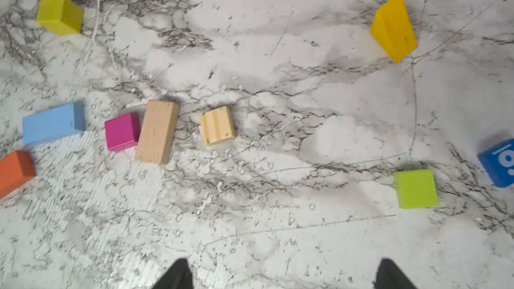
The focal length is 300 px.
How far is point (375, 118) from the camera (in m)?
0.293
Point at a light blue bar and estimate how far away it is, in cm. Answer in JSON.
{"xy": [48, 125], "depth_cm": 31.9}
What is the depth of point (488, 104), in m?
0.283
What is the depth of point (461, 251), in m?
0.259
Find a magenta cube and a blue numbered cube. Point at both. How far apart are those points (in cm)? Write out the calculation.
Magenta cube: at (122, 127), depth ~ 30.8 cm
Blue numbered cube: at (506, 163), depth ~ 25.6 cm
Gap in the image plane ~ 35.7 cm
Depth gap = 30.8 - 25.6 = 5.2 cm
Straight-line distance = sqrt(gap in the image plane**2 + depth gap**2) = sqrt(35.7**2 + 5.2**2) = 36.1 cm
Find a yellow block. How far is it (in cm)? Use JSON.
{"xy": [393, 32], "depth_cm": 28.7}
